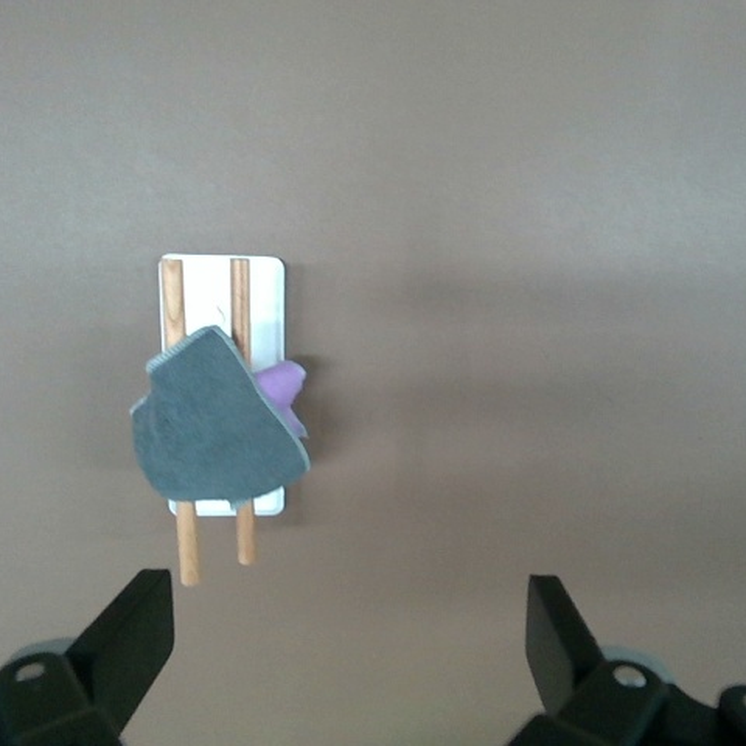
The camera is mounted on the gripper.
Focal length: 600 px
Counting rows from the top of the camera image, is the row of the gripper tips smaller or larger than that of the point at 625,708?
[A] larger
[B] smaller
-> B
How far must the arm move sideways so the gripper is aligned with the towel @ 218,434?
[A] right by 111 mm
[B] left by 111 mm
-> B
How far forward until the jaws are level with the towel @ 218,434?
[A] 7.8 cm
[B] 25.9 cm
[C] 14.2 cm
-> B
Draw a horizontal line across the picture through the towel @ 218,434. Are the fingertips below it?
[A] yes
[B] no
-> A
